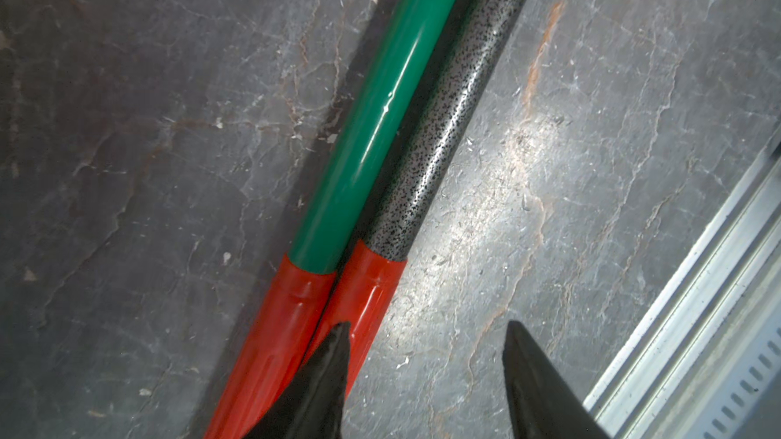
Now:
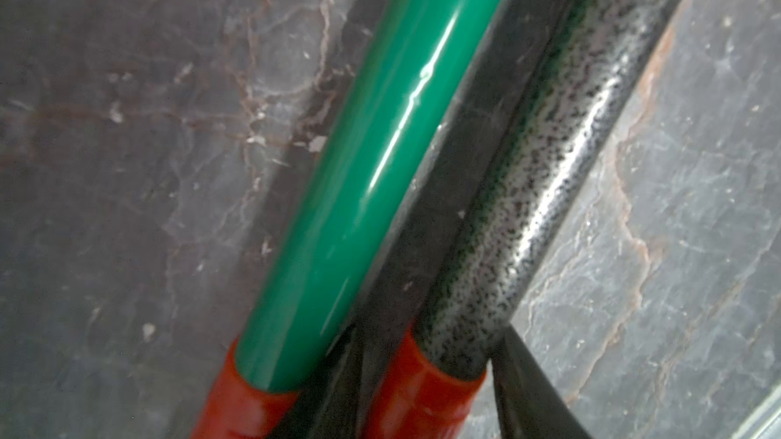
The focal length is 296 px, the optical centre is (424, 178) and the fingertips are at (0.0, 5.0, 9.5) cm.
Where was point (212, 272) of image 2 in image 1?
[267, 218]
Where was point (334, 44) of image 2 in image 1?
[342, 82]
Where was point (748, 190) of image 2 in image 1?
[603, 163]
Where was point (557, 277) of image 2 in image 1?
[484, 222]
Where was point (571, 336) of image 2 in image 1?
[498, 264]
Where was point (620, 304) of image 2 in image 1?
[529, 241]
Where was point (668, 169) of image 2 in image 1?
[548, 151]
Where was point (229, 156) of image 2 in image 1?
[281, 147]
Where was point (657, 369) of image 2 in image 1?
[562, 289]
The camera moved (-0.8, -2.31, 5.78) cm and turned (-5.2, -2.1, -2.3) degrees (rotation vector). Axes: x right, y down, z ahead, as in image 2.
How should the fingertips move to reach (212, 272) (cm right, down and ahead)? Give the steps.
Match in image 1: (267, 218)
Lens distortion: small
Without the rotation = (267, 218) rotated by (5.2, 2.1, 2.3) degrees = (281, 184)
Parallax in y = 184 - 272 = -88 px
Pixels from centre = 184 - 178 = 6 px
Depth = (focal length · move down - pixels from centre · move ahead) / parallax = (296 · (-2.31) - 6 · 5.78) / (-88) = (-683.76 - 34.68) / (-88) = -718.44 / (-88) = 8.2 cm
Right of the camera ≈ -5.8 cm
Down from the camera ≈ 2.4 cm
From the fingertips = (right, down, depth) - fingertips = (-5.8, 2.4, 8.2) - (0.0, 5.0, 9.5) = (-5.8, -2.6, -1.3) cm
Between the fingers? no
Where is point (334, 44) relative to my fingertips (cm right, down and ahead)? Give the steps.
Match in image 1: (342, 82)
Lens distortion: small
Without the rotation = (342, 82) rotated by (5.2, 2.1, 2.3) degrees = (355, 49)
Parallax in x = 355 - 334 = 21 px
Pixels from centre = 355 - 424 = -69 px
Depth = (focal length · move right - pixels from centre · move ahead) / parallax = (296 · (-0.8) - (-69) · 5.78) / 21 = (-236.8 - (-398.82)) / 21 = 162.02 / 21 = 7.7 cm
Right of the camera ≈ -2.3 cm
Down from the camera ≈ -3.3 cm
From the fingertips = (right, down, depth) - fingertips = (-2.3, -3.3, 7.7) - (0.0, 5.0, 9.5) = (-2.3, -8.3, -1.8) cm
Between the fingers? no
